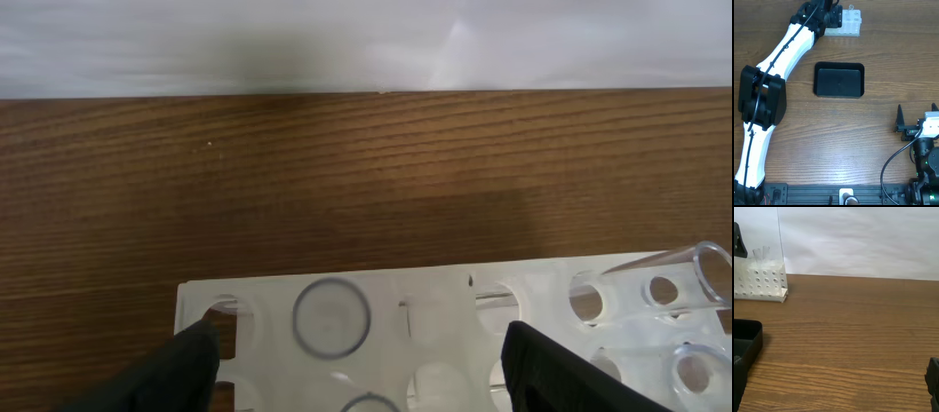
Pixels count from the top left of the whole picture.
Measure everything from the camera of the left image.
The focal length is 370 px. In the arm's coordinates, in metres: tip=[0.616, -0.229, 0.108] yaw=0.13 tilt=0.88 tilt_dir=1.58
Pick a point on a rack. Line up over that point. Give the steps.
Rack: pixel (441, 309)
Spot straight below the gripper: (353, 346)
Error right in the picture ≈ 0.028 m
Error up in the picture ≈ 0.012 m
Picture right, in the arm's axes = (cos(yaw), sin(yaw)) = (cos(0.13), sin(0.13)) = (0.992, 0.130)
Picture up, in the arm's axes = (-sin(yaw), cos(yaw)) = (-0.130, 0.992)
Move = error right × picture right + error up × picture up = 0.028 × (0.992, 0.130) + 0.012 × (-0.130, 0.992) = (0.026, 0.016) m
Goal = tip + move = (0.616, -0.229) + (0.026, 0.016) = (0.642, -0.213) m
Length of the move = √(0.026² + 0.016²) = 0.031 m
Lined up to begin with (within 0.02 m)? 0.031 ≥ 0.02, so no
